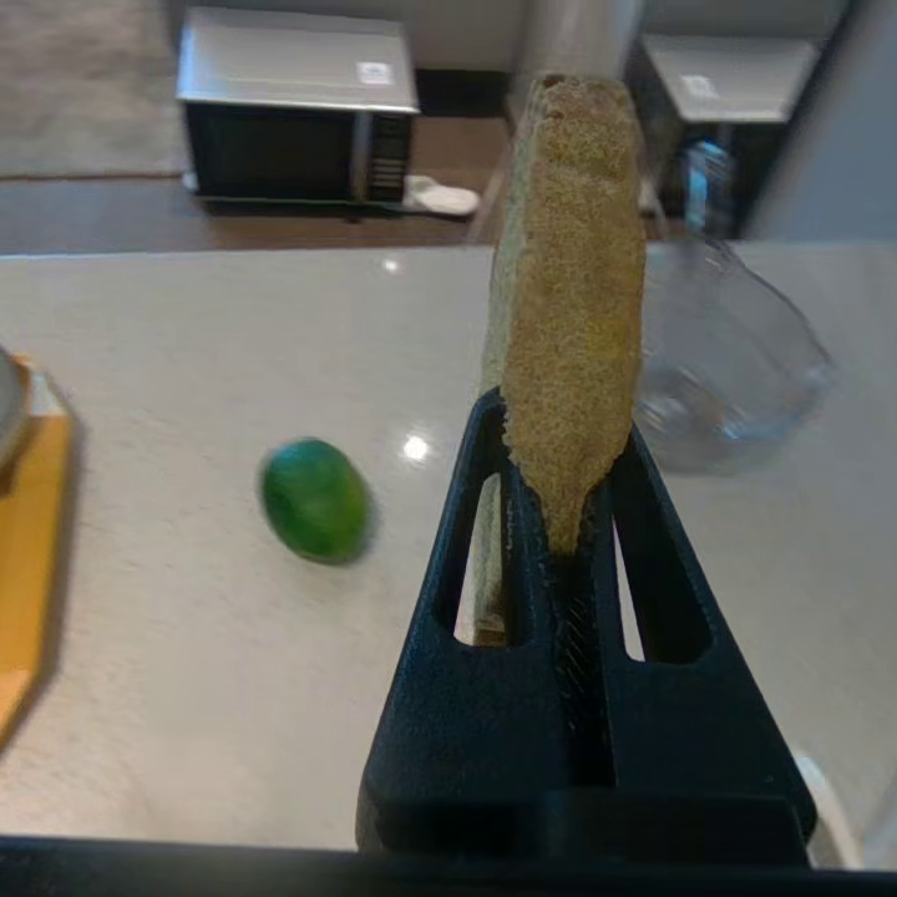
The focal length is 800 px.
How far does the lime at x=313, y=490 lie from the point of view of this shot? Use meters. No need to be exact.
The depth of the lime at x=313, y=490 is 0.49 m.

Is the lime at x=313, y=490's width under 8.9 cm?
yes

